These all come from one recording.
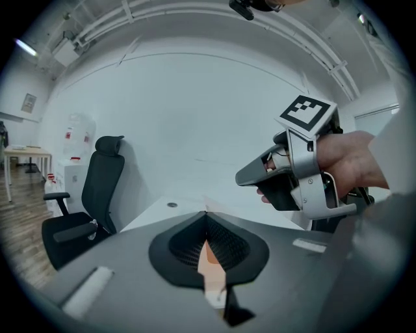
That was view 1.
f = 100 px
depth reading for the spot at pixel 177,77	0.679 m
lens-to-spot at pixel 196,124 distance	0.696 m
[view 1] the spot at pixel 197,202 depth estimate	0.696 m
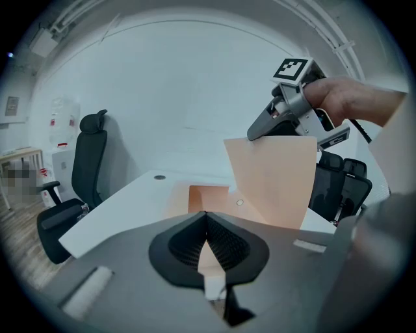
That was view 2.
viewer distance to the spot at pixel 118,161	0.591 m
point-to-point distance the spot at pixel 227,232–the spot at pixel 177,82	0.784 m
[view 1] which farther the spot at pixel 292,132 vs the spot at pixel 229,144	the spot at pixel 229,144
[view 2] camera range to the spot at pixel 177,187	0.340 m
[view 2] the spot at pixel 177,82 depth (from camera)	0.523 m
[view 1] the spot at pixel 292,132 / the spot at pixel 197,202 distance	0.704 m
